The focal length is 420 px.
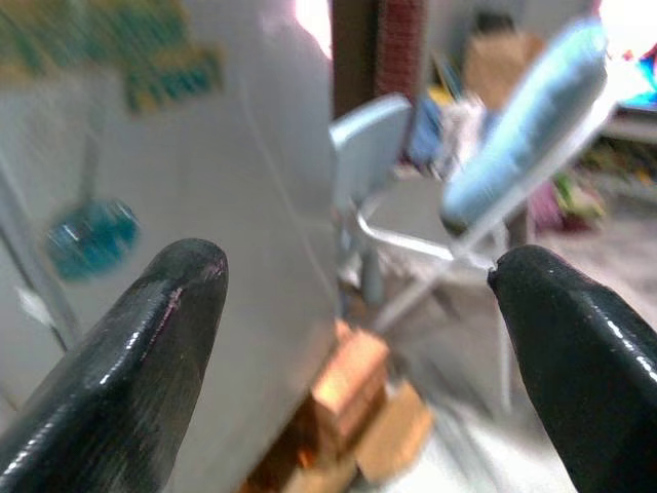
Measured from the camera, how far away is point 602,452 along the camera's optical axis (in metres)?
0.07

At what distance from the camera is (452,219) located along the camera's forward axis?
0.87 metres

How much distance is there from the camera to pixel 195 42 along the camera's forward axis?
35.3 centimetres

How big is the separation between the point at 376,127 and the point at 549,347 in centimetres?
84.8

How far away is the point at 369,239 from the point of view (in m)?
0.89

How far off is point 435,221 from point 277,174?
1.640 feet

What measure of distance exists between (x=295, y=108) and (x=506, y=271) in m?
0.47

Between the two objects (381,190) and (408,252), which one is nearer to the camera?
(408,252)

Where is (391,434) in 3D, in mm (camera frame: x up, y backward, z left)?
(-400, -861, -131)

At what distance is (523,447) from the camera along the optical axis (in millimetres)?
882

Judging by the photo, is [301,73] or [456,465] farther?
[456,465]

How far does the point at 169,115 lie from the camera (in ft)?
1.15

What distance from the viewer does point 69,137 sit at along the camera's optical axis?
0.933 ft

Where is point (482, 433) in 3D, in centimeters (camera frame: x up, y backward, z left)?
(-42.0, -90.7, -33.9)

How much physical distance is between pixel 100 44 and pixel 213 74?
110mm

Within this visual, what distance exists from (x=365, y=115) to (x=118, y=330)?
846 millimetres

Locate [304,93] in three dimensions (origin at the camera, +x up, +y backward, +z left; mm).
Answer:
(192, -530, 32)

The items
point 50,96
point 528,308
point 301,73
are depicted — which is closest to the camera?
point 528,308

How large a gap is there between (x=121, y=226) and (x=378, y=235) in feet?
1.99

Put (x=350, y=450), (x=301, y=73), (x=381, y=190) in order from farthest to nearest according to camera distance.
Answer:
1. (x=381, y=190)
2. (x=350, y=450)
3. (x=301, y=73)

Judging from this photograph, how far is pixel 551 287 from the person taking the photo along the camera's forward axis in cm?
7.9

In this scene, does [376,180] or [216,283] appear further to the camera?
[376,180]

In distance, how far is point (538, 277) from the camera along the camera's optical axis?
84 mm
